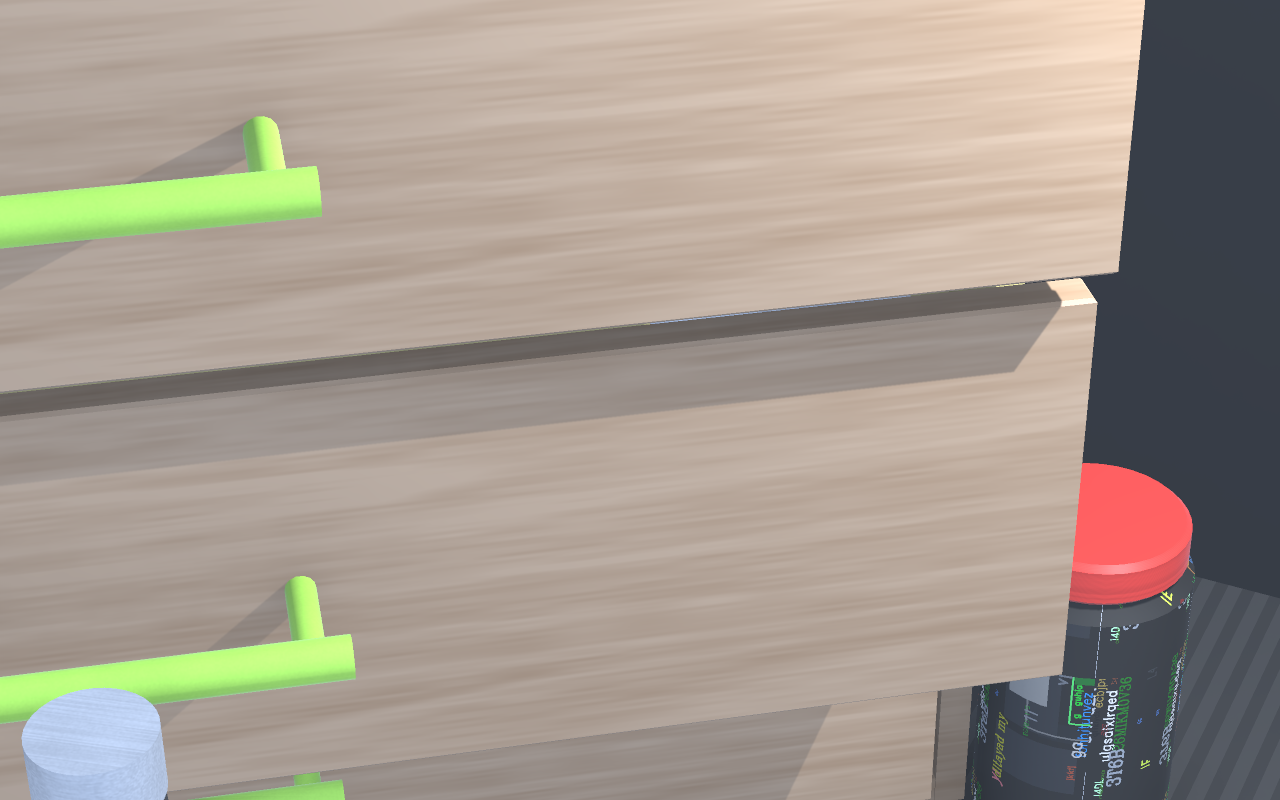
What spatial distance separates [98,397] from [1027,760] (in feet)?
1.162

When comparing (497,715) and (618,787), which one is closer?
(497,715)

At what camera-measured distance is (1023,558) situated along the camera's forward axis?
730mm

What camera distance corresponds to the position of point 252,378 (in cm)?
66.1

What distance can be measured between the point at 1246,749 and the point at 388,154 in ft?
1.515

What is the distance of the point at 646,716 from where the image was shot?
2.406ft

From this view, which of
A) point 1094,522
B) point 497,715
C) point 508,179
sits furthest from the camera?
point 1094,522

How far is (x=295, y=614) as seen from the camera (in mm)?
675

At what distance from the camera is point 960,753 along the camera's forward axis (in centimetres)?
92.0

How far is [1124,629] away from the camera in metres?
0.840

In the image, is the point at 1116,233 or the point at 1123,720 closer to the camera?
the point at 1116,233

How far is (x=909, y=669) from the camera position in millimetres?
742

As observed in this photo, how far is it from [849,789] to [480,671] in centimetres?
22.6

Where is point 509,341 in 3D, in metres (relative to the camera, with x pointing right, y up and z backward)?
(-0.032, 0.014, -0.675)

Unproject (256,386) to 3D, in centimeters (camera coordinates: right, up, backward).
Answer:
(-9.2, 0.3, -65.8)

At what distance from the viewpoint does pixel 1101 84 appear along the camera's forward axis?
643 millimetres

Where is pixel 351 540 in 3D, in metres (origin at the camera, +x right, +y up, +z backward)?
(-0.072, -0.035, -0.685)

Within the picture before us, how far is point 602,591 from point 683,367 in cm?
6.8

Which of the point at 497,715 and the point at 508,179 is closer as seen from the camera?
the point at 508,179

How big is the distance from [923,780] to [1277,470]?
1.437 m

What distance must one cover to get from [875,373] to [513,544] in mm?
101

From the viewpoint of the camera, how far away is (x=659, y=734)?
0.875m

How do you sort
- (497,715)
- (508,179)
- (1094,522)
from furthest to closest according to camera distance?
(1094,522), (497,715), (508,179)
